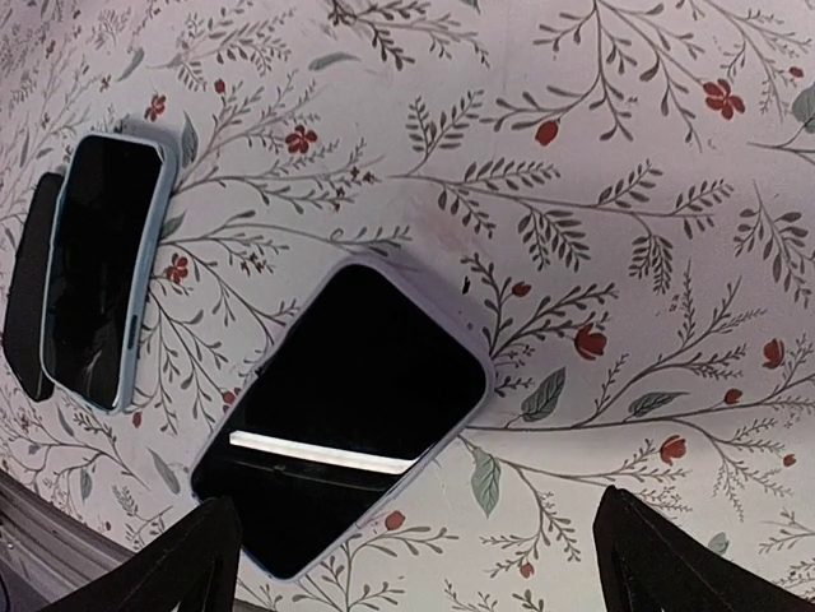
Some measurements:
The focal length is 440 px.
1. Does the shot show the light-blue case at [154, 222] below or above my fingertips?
above
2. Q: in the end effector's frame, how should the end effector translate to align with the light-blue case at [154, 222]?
12.7 centimetres left, 4.4 centimetres up
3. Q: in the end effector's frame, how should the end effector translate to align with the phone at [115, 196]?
15.3 centimetres left, 5.9 centimetres up
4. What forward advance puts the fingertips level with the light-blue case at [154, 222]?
12.4 centimetres
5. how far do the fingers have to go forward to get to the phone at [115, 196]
12.8 centimetres
